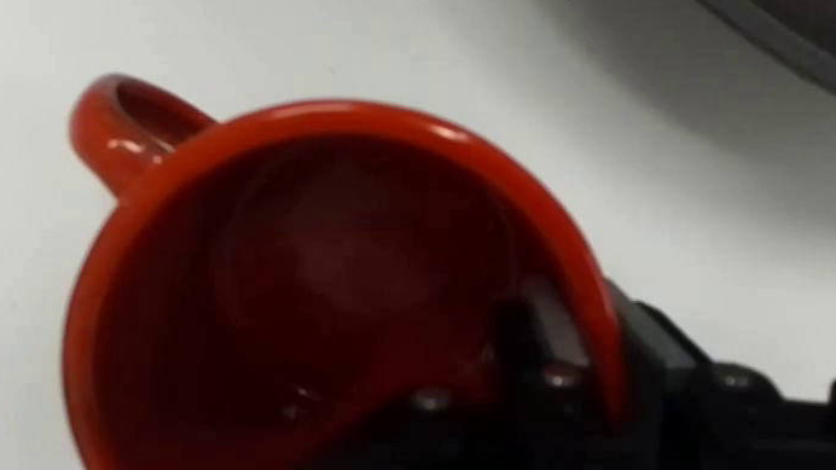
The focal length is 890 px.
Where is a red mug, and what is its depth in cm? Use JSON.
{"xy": [326, 230], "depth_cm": 19.5}
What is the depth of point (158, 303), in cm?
17.2
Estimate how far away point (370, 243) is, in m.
0.20
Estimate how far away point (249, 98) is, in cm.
22.5
